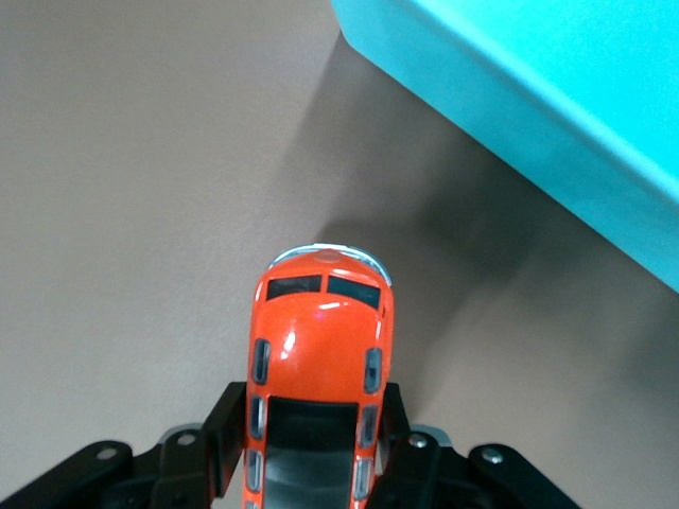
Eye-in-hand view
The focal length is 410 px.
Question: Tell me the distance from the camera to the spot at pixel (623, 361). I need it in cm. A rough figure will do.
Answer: 21

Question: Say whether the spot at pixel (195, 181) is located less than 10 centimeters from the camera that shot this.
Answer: No

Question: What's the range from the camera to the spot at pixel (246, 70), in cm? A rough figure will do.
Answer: 20

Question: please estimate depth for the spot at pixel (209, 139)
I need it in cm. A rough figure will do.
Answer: 20

